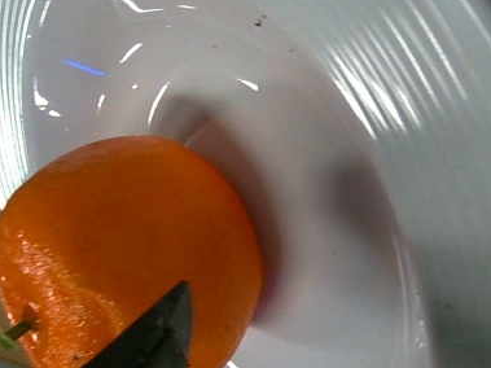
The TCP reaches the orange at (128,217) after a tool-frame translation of 0.049 m to the left, 0.003 m up and 0.022 m forward.
